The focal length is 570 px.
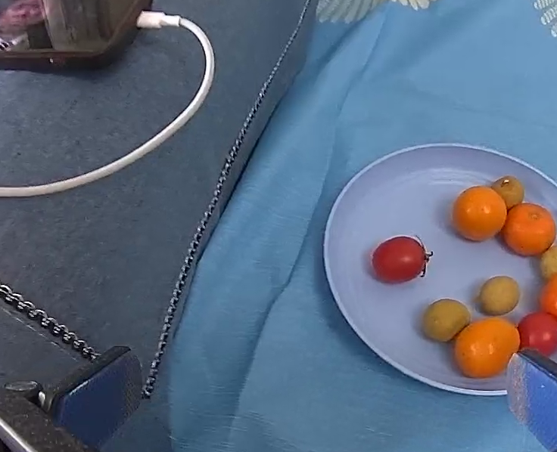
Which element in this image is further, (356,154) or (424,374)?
(356,154)

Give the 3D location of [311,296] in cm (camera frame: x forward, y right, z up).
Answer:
(34.6, 2.0, -4.4)

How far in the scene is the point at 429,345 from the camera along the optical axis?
32.5 centimetres

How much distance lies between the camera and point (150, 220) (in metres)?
0.281

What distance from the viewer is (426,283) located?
0.351 metres

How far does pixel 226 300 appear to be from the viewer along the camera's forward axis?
353 mm

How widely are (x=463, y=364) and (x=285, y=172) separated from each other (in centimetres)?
18.3

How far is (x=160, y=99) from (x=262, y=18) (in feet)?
0.516

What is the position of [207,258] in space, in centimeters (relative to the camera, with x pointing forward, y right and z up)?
(35.8, -4.5, -2.1)

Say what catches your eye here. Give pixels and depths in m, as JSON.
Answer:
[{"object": "black phone", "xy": [30, 23], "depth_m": 0.270}, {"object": "pale blue plate", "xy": [367, 196], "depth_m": 0.380}, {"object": "blue cushion", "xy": [79, 136], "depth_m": 0.252}]

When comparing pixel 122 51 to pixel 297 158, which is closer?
pixel 122 51

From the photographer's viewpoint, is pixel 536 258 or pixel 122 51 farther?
pixel 536 258

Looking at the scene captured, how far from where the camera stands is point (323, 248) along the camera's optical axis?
0.367 meters

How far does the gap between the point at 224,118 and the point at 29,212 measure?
16.6cm

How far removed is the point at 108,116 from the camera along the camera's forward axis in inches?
10.31

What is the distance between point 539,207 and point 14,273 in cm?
32.0

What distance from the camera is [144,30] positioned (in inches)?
11.18

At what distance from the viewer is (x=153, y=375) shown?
0.284 metres
